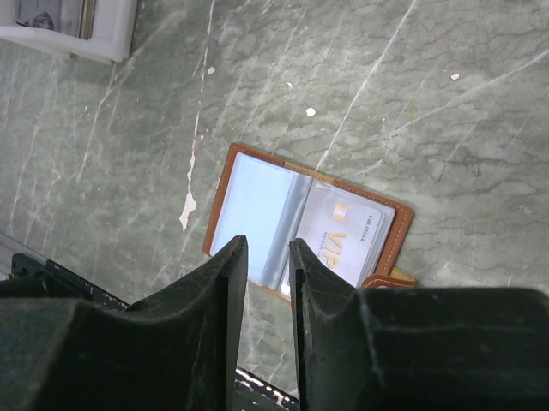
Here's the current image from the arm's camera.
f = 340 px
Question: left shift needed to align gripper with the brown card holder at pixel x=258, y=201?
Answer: yes

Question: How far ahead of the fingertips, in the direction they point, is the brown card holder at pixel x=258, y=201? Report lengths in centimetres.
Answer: 8.9 centimetres

